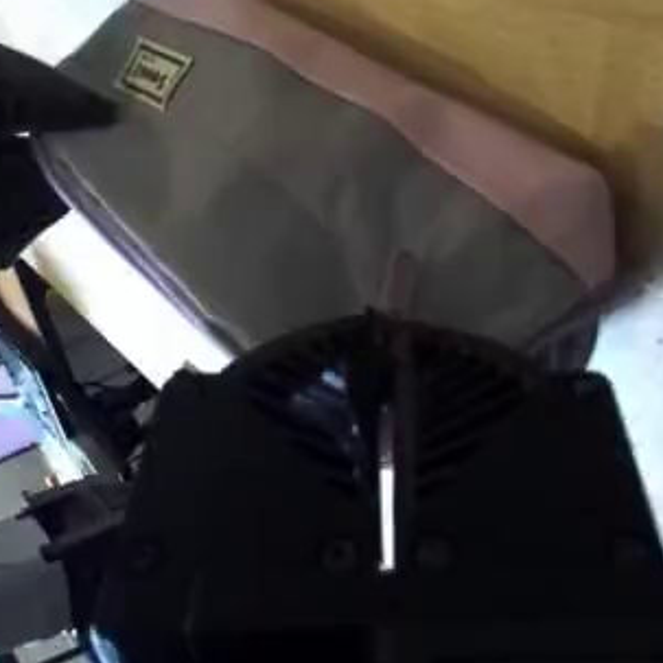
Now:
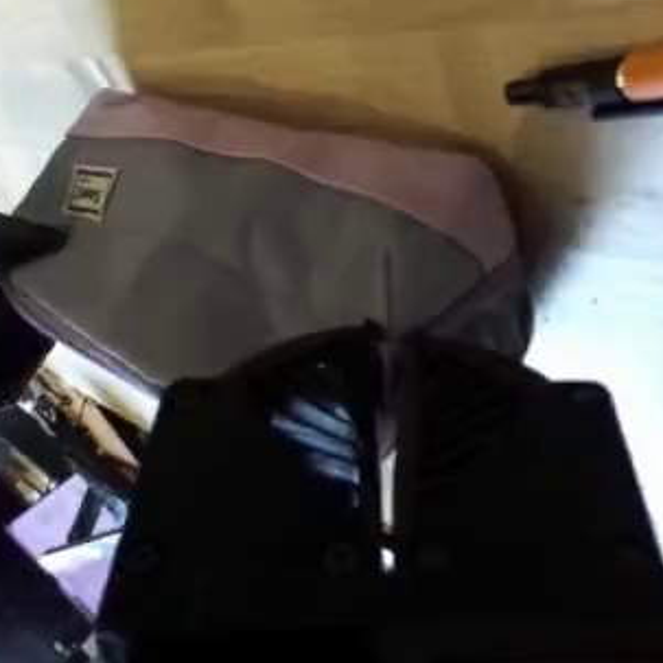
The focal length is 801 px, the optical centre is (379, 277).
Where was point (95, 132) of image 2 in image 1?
[169, 8]
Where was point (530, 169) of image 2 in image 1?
[653, 196]
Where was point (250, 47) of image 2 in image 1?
out of view
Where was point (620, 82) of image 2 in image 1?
out of view
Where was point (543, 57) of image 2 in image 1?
out of view
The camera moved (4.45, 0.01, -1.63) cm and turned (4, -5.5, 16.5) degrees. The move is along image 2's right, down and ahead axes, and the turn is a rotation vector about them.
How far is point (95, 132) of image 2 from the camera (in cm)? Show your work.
Match in image 1: (169, 8)
Lens distortion: small
Without the rotation = (169, 8) rotated by (-4, 5.5, -16.5) degrees = (195, 130)
Shift in x = 195 - 95 = 100 px
Pixels from centre = 195 - 379 = -184 px
Depth = (focal length * move right - pixels from centre * move ahead) / shift = (801 * 4.45 - (-184) * (-1.63)) / 100 = (3564.45 - 299.92) / 100 = 3264.53 / 100 = 32.6 cm
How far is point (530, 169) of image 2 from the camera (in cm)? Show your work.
Match in image 1: (653, 196)
Lens distortion: small
Without the rotation = (653, 196) rotated by (-4, 5.5, -16.5) degrees = (711, 162)
Shift in x = 711 - 530 = 181 px
Pixels from centre = 711 - 379 = 332 px
Depth = (focal length * move right - pixels from centre * move ahead) / shift = (801 * 4.45 - 332 * (-1.63)) / 181 = (3564.45 - (-541.16)) / 181 = 4105.61 / 181 = 22.7 cm
